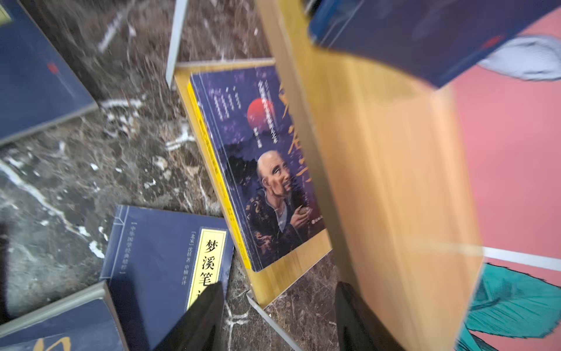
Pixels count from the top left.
distance from camera to the spot at pixel (102,67): 21.1 cm.
lens-to-spot at pixel (48,190) distance: 18.4 cm.
true distance the spot at pixel (69,281) to the spot at pixel (48,190): 8.3 cm.
the spot at pixel (77,247) depth (from camera): 19.2 cm.
spatial distance the spot at pixel (63,86) to the spot at pixel (241,141): 17.0 cm.
